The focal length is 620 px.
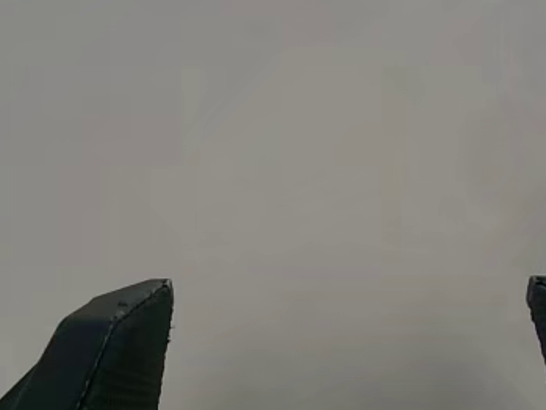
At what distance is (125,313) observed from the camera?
8.0cm

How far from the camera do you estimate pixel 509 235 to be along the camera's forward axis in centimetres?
18.4

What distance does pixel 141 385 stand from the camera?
3.25 inches

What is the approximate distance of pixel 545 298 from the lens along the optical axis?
0.097 metres

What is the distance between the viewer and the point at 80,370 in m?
0.067
